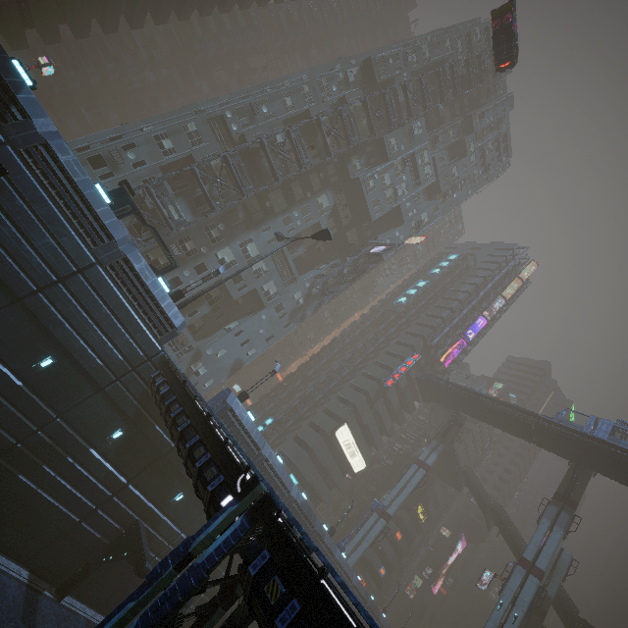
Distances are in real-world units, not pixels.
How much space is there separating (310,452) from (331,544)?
44.4 feet

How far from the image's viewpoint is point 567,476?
1518 inches

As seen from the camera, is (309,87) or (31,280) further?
(309,87)

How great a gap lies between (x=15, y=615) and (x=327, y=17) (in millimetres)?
100118

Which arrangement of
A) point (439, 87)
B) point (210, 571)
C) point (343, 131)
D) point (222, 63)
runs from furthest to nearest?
1. point (222, 63)
2. point (439, 87)
3. point (343, 131)
4. point (210, 571)

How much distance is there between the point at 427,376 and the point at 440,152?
36.4m

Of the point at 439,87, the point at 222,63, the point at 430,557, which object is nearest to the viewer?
the point at 439,87

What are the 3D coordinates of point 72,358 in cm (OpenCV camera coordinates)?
(-1290, 238, 1675)

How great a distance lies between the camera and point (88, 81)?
1932 inches

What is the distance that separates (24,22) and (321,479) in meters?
61.7

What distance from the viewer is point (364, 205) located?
137 ft

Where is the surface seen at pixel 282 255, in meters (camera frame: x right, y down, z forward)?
(-4.05, -7.41, 39.84)

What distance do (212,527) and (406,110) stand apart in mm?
51554

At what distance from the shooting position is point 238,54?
6203 cm

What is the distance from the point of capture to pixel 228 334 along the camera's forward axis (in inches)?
1437

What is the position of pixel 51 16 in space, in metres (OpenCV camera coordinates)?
(-23.97, -27.19, 28.67)

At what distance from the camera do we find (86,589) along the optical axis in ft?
63.0

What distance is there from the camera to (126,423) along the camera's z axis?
18.8 m

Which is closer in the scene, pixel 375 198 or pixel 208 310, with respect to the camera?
pixel 208 310

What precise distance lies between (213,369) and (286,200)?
2173 cm

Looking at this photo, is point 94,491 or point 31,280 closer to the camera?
point 31,280

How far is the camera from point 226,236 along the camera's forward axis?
34.4 meters

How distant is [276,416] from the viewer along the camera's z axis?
170 ft
